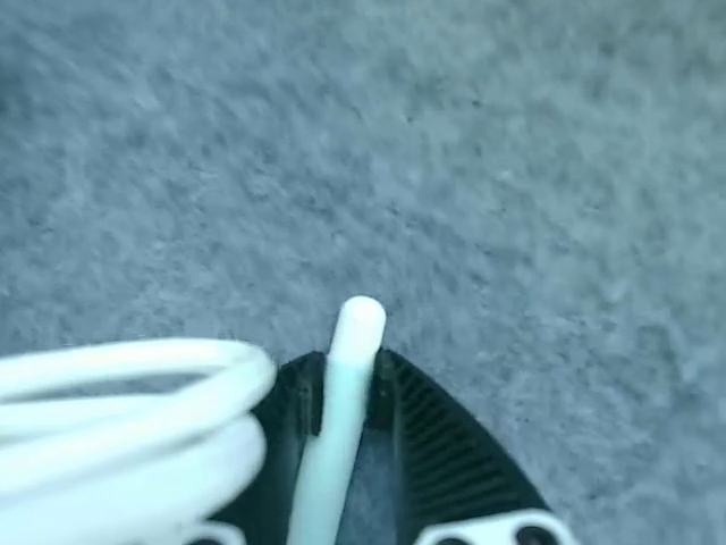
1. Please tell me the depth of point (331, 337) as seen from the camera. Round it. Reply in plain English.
Roughly 12 centimetres.
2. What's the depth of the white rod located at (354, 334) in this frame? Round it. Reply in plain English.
Approximately 12 centimetres.
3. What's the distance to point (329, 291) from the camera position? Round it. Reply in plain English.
That's 12 centimetres.
